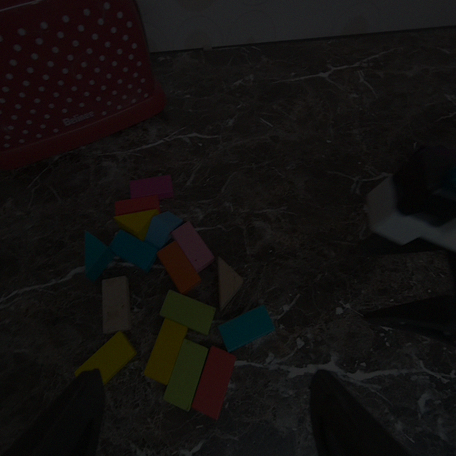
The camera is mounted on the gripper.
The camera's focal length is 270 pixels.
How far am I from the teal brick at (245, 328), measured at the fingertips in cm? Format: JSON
{"answer_cm": 22.6}

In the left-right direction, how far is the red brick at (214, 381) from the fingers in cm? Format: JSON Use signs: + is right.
{"right_cm": 1.2}

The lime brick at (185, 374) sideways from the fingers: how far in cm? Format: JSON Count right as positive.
{"right_cm": -1.9}

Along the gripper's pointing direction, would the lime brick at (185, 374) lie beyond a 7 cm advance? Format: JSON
{"answer": true}

